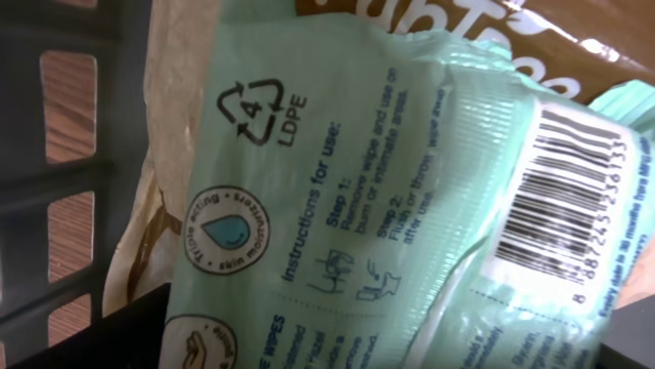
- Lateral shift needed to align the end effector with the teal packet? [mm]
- Right: 13 millimeters
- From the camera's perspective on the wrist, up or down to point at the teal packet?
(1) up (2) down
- (1)
